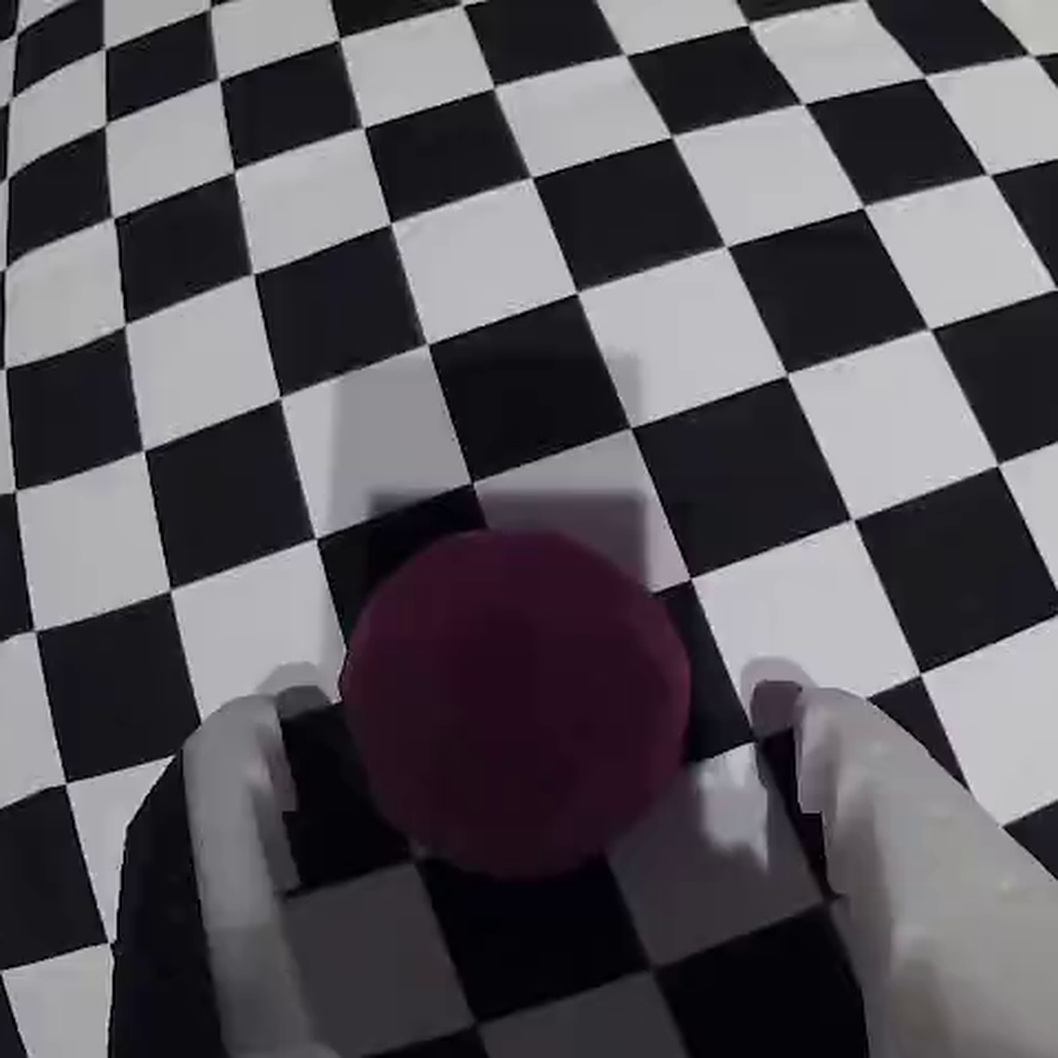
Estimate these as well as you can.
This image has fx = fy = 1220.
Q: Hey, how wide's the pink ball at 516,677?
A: 32 millimeters.
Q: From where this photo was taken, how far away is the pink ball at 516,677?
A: 107 millimeters.
